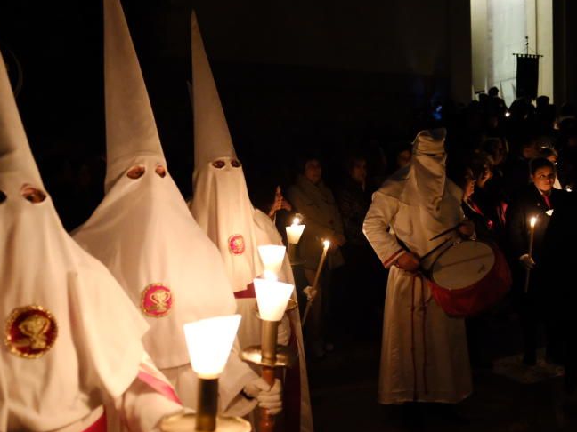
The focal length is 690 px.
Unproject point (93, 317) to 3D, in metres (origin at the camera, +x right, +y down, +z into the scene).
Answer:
(-0.68, 0.35, 2.35)

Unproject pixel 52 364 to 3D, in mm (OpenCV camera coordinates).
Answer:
(-771, 489, 2211)

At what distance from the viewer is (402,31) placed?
582 inches

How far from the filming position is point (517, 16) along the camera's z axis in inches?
776

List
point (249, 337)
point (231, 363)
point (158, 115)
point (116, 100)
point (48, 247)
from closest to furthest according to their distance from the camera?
point (48, 247)
point (231, 363)
point (116, 100)
point (249, 337)
point (158, 115)

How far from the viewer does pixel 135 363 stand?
2414 mm

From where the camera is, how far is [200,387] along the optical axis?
1.79m

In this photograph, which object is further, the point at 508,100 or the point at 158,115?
the point at 508,100

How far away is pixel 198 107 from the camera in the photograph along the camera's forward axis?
15.0ft

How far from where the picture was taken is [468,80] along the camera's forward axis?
16.2 m

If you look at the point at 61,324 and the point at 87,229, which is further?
the point at 87,229

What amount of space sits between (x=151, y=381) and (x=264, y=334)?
1.49ft

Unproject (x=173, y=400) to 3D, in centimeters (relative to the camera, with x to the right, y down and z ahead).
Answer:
(-41, 66, 244)

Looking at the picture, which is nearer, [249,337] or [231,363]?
[231,363]

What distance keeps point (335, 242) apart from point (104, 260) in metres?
4.79

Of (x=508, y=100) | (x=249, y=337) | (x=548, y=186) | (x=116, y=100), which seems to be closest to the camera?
(x=116, y=100)

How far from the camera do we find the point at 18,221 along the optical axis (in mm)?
2181

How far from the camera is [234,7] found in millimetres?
11364

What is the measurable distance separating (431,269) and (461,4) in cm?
1231

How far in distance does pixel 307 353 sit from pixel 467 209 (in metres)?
2.35

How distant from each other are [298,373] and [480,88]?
53.9 feet

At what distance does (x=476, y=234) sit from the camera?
653cm

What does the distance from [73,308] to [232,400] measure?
792 mm
